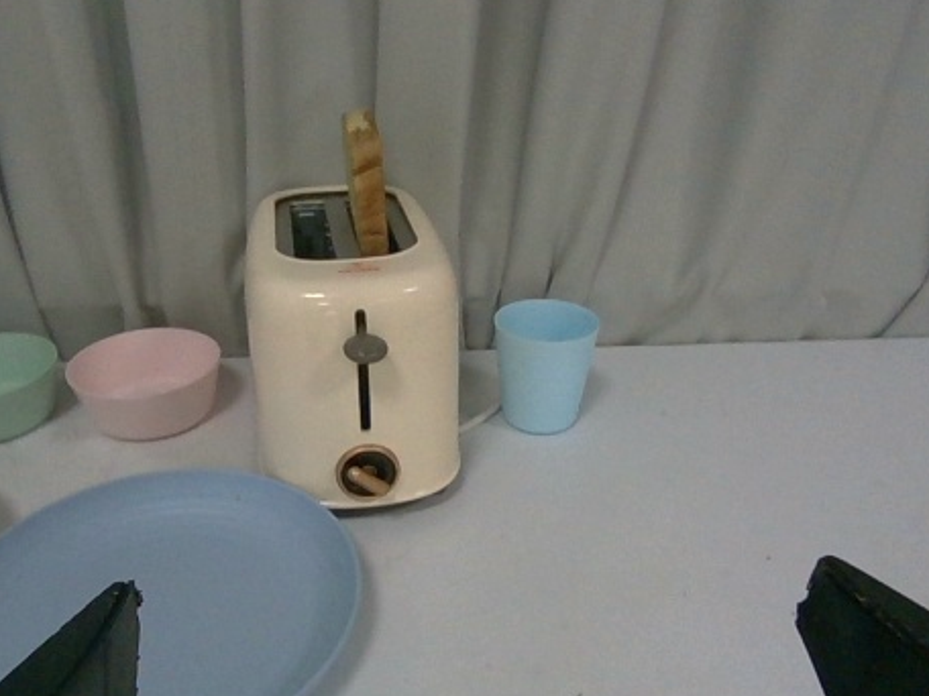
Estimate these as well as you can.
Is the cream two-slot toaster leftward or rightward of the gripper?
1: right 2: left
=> 2
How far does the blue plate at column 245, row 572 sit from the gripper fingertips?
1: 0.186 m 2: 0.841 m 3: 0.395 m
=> 3
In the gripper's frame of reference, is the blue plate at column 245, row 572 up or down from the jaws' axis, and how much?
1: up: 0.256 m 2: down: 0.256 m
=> 2
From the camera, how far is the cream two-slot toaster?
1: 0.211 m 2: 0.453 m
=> 2
